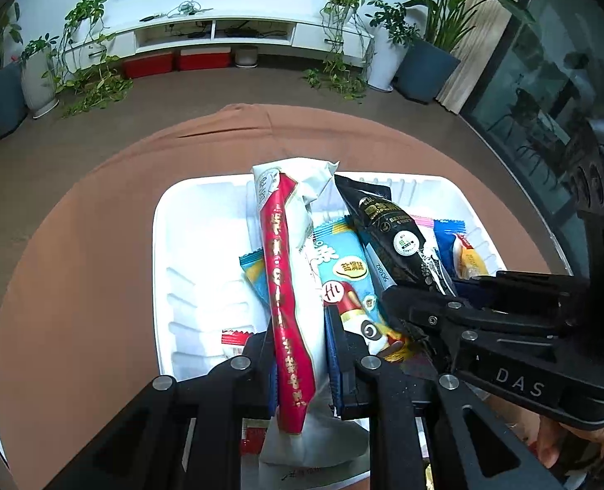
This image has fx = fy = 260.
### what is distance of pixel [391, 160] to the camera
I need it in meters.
0.30 meters

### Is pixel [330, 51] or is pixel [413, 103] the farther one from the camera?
pixel [413, 103]

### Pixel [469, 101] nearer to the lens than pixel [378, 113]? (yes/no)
no

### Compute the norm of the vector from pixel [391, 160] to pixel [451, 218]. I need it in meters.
0.11 meters

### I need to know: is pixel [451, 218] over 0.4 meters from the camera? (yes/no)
no

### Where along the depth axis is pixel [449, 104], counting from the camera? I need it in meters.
1.83 meters

